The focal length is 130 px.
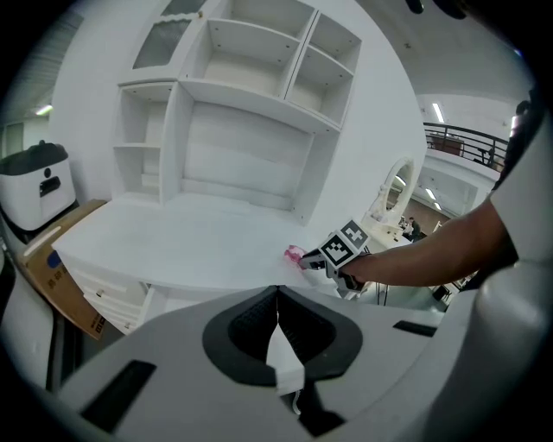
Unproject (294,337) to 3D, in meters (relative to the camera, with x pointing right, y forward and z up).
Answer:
(0.014, 0.079, -0.086)

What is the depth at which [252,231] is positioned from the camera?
508mm

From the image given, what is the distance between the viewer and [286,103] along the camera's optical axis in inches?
15.49

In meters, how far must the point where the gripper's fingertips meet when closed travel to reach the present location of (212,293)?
0.227

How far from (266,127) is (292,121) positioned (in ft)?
0.482

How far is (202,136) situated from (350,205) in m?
1.185

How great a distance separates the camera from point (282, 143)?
68.5 centimetres

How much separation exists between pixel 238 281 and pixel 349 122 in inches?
42.99

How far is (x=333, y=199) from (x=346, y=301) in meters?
1.019

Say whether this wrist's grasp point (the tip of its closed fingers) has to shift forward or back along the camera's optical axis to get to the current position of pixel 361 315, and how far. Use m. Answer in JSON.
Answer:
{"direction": "back", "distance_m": 0.058}

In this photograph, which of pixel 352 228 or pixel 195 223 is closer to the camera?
pixel 352 228

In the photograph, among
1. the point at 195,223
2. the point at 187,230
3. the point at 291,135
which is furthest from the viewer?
the point at 291,135

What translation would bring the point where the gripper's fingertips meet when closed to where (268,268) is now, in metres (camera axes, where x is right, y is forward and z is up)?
(-0.027, 0.249, -0.077)

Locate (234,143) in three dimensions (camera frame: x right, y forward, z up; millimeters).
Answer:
(-217, 627, 425)

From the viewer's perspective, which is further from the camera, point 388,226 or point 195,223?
point 388,226

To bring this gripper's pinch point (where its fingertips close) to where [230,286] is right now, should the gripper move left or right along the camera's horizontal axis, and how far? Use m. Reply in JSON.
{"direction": "left", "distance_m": 0.109}

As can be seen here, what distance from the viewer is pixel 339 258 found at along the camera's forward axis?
24.5 centimetres

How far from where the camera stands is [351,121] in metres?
0.688

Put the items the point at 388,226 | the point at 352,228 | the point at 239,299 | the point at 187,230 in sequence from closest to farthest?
the point at 239,299 → the point at 352,228 → the point at 187,230 → the point at 388,226

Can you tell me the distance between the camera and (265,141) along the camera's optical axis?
0.658 meters

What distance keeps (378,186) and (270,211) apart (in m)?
1.091

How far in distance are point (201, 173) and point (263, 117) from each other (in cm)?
45.4

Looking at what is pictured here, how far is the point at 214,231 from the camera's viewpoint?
0.434 m

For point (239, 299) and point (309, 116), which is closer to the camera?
point (239, 299)

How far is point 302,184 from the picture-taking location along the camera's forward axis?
78.0 centimetres

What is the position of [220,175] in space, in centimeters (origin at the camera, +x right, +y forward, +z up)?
(-30.7, 68.8, 26.6)

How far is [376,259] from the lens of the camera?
22.1cm
